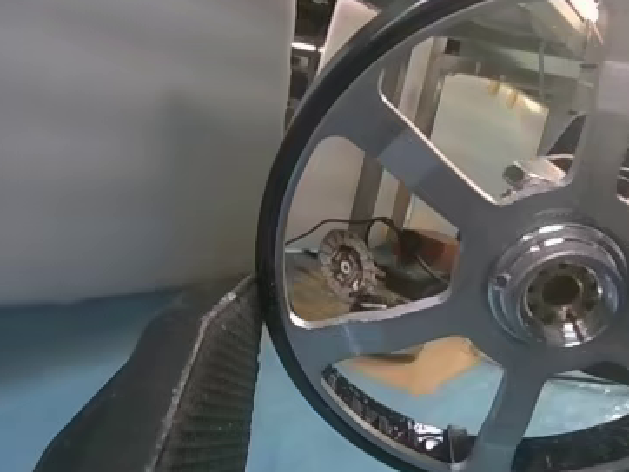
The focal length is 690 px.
Depth estimate for the rotor near (562, 280), please. (Unit: m) Number only.
Answer:
0.097
the depth at pixel (476, 235), in m? Number only.
Answer:
0.098
Along the viewing direction, how far away is pixel (348, 436), in m? Number only.
Answer:
0.109
What's the depth of pixel (417, 176) in this frame, in m? Number only.
Answer:
0.095
Find out if pixel (614, 65) is farther than 0.17 m from the camera
Answer:
Nope.
